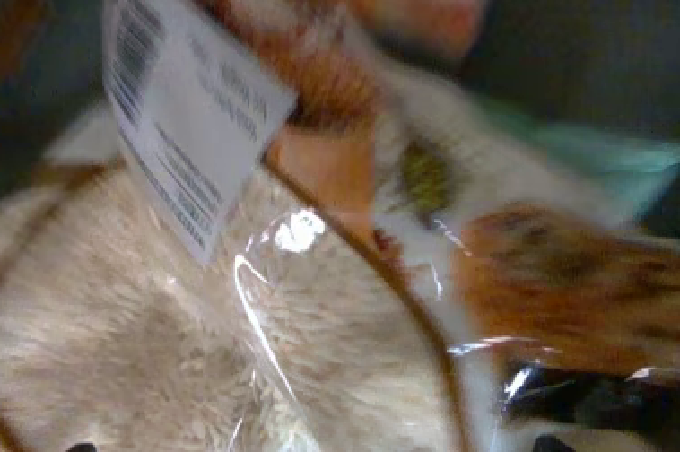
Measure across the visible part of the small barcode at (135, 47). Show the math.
Real span ≈ 2.3 cm
Edges: (121, 107), (146, 4)
Apparent span = √((146 - 121)² + (107 - 4)²) = 106 px
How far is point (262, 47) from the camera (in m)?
0.101
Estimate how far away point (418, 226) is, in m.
0.088
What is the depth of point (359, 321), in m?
0.100
